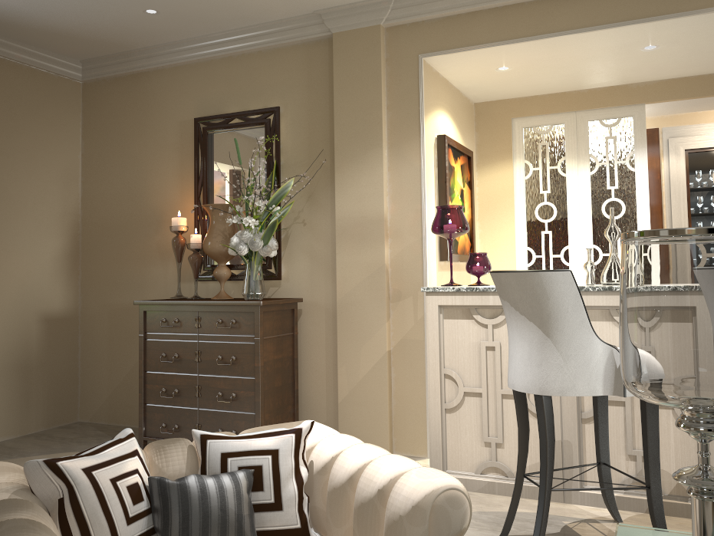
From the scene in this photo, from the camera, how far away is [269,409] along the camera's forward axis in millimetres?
3480

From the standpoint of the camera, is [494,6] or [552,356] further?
[494,6]

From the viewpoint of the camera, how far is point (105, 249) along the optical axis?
14.5ft

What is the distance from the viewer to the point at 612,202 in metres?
4.17

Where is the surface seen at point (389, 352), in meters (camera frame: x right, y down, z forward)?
(0.17, 0.44, 3.56)

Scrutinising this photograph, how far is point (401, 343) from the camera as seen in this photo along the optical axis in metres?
3.56

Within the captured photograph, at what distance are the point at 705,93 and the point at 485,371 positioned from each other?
2.30 metres

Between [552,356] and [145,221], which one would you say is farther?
[145,221]

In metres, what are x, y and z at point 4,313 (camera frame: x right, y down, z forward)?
(-2.07, 0.27, 3.98)

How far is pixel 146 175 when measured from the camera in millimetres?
4276

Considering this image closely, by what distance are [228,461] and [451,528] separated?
50 centimetres

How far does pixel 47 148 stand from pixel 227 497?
11.7 feet

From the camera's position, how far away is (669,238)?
109 centimetres

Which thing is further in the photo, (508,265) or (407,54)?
(508,265)

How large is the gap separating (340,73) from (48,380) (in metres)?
2.63

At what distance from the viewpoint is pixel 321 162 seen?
3.76 metres

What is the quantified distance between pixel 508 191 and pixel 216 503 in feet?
11.3

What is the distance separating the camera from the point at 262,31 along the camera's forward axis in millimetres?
3874

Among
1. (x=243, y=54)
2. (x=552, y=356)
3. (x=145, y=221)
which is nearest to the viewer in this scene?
(x=552, y=356)

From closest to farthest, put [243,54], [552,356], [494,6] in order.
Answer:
1. [552,356]
2. [494,6]
3. [243,54]

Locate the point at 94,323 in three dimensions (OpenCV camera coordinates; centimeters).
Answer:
(-172, 37, 444)

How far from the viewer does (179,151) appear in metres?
4.17

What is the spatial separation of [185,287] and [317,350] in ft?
3.16
